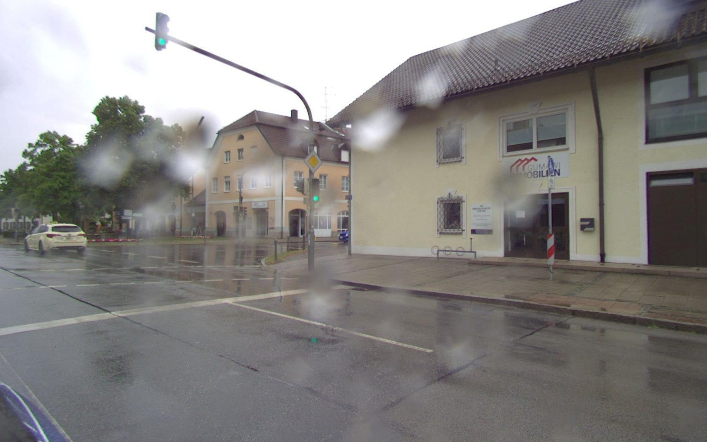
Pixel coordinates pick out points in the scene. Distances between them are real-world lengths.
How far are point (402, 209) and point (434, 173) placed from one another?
2102mm

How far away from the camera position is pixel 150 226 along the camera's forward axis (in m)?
55.8

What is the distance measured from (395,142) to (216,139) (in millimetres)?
33044

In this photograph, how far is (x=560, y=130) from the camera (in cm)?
1329

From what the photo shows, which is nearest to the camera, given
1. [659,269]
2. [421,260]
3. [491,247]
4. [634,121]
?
[659,269]

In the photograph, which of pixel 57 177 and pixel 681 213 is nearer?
pixel 681 213

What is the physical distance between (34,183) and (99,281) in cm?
5580

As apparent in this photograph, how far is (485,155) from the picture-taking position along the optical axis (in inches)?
587

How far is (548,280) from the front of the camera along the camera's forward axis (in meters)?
10.0

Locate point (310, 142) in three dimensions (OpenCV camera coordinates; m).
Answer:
(-4.41, -7.84, 42.02)

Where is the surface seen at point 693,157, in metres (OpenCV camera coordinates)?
(9.13, -1.66, 10.89)

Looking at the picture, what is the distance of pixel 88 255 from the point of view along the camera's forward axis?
19629 mm

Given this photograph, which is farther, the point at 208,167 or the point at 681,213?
the point at 208,167

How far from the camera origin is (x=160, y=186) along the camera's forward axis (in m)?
39.3

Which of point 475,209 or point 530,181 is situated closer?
point 530,181

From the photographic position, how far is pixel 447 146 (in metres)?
16.6

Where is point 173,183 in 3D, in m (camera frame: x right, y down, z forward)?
(-17.59, -3.52, 40.24)

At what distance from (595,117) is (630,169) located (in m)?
1.86

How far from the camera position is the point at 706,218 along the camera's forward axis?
10.7m

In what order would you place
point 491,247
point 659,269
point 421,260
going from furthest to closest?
point 421,260, point 491,247, point 659,269

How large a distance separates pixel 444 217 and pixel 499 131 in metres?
3.74

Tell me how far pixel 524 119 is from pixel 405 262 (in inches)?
256

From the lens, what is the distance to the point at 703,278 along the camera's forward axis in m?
9.83
